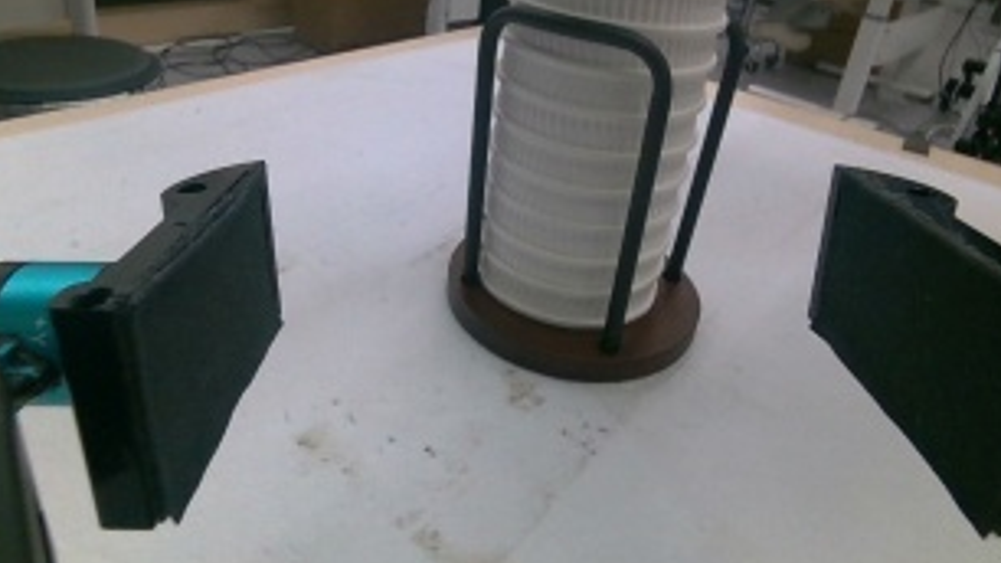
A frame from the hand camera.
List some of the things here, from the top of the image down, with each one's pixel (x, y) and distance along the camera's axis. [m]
- cardboard box: [832, 44]; 3.164 m
- black metal cup holder: [652, 342]; 0.273 m

